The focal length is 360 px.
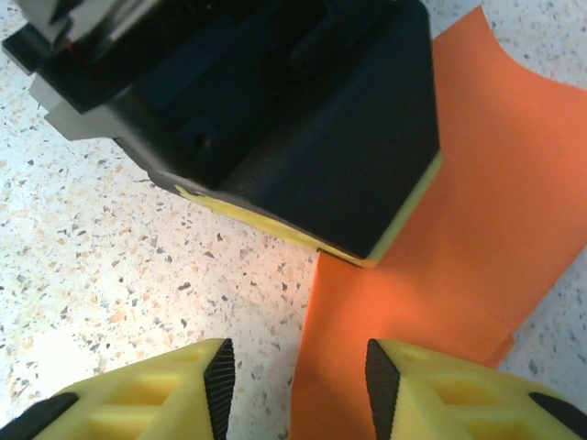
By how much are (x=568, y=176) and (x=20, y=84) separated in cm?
24.4

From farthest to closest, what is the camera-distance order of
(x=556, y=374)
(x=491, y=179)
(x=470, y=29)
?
(x=470, y=29) → (x=491, y=179) → (x=556, y=374)

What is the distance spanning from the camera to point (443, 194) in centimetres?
14.2

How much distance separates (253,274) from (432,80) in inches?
3.35

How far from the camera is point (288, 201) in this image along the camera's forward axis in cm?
6.2

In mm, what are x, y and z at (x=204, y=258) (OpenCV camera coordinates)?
(-33, 13, 132)

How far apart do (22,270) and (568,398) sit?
7.60 inches

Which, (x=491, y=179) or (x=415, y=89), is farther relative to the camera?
(x=491, y=179)

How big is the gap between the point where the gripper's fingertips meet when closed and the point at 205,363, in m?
0.03

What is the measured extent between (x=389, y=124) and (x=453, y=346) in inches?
3.37

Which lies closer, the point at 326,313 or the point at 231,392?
the point at 231,392

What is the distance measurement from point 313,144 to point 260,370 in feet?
0.28

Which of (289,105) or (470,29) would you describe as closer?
(289,105)

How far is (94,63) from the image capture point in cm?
5.7

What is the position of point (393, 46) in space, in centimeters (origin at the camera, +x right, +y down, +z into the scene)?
(2.0, -3.5, 7.0)

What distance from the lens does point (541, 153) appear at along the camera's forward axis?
15.1 cm

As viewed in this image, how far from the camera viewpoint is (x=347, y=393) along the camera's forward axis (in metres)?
0.12

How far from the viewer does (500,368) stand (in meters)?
0.12

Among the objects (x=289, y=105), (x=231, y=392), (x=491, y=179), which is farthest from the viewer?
(x=491, y=179)

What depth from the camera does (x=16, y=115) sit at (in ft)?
0.52

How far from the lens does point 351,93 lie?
0.216ft

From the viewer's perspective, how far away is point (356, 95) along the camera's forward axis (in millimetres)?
67

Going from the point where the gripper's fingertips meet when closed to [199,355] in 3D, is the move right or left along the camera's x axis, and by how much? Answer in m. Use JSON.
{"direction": "left", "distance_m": 0.023}

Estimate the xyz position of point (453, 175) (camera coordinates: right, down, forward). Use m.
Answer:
(0.065, -0.020, 0.145)

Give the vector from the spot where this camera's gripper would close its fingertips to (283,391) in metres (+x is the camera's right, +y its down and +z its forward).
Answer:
(-0.005, 0.020, 0.022)

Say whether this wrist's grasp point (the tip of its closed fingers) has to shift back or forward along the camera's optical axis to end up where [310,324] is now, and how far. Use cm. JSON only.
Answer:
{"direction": "forward", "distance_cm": 3.0}

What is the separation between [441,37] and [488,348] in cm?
14.9
